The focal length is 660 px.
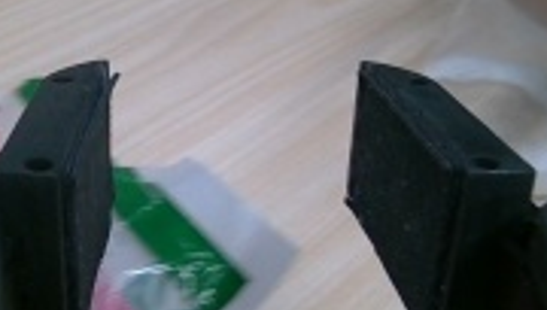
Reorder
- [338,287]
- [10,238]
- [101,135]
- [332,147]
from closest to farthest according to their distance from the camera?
[10,238] < [101,135] < [338,287] < [332,147]

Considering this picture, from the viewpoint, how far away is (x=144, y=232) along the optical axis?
0.475ft

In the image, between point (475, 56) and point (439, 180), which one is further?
point (475, 56)

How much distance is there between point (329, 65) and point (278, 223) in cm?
9.5

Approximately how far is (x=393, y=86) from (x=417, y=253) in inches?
1.02

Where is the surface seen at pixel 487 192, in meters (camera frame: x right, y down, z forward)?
(0.025, 0.004, 0.081)

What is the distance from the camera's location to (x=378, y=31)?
0.331 meters

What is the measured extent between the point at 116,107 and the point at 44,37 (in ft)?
0.173

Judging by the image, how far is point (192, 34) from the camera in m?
0.301

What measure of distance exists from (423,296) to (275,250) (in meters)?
0.049

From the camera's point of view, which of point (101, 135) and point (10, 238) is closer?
point (10, 238)

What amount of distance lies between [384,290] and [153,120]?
0.108m

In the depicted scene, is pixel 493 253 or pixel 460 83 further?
pixel 460 83

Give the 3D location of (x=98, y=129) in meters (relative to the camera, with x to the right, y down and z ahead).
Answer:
(-0.025, -0.004, 0.091)

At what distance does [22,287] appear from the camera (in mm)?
78

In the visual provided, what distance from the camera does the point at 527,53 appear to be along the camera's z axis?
0.231 metres

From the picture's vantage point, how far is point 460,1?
0.836ft

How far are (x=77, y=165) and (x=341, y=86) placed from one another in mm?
229

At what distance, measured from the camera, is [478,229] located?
3.26 inches

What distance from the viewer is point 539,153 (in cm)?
25.5

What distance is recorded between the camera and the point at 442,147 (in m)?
0.086

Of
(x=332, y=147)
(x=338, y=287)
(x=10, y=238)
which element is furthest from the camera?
(x=332, y=147)

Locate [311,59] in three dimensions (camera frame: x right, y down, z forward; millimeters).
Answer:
(17, -44, 307)
